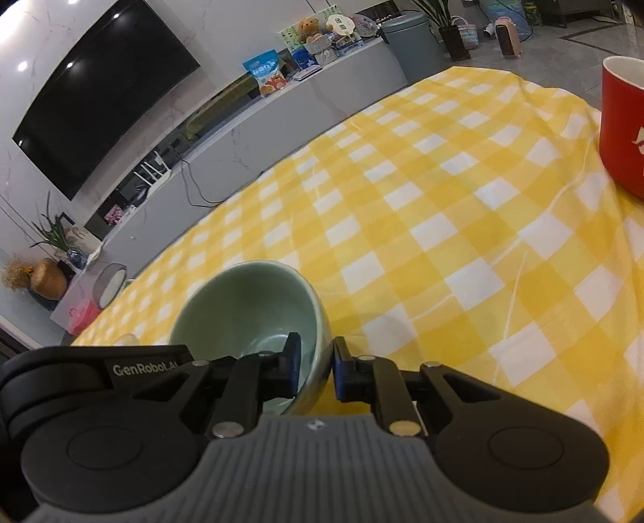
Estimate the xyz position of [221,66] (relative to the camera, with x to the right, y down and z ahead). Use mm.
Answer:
(-530, -1114, 1305)

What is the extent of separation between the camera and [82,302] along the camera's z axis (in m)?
1.694

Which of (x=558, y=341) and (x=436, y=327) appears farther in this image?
(x=436, y=327)

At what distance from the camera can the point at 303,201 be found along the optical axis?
334 millimetres

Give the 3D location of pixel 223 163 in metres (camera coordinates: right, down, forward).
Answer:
(-0.493, -0.564, 1.451)

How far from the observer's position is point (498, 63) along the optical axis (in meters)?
1.081

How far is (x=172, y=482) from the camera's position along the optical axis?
1.47 inches

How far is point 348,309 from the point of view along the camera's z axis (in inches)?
8.32

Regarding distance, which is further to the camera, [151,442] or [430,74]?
[430,74]

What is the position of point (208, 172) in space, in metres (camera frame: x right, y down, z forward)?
(-0.582, -0.520, 1.461)

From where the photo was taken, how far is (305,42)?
50.21 inches

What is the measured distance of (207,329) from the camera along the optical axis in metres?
0.160

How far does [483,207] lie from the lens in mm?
199

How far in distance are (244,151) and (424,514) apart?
5.264 feet

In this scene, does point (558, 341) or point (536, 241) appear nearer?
point (558, 341)

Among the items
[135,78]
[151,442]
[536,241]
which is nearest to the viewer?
[151,442]

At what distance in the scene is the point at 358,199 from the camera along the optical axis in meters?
0.282

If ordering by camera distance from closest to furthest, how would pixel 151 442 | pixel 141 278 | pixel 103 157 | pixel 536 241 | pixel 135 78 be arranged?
1. pixel 151 442
2. pixel 536 241
3. pixel 141 278
4. pixel 135 78
5. pixel 103 157

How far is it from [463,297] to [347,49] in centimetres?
160.6

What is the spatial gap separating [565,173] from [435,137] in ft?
0.488

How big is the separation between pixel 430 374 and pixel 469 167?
0.217m

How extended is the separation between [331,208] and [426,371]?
0.232 m

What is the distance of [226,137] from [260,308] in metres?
1.460
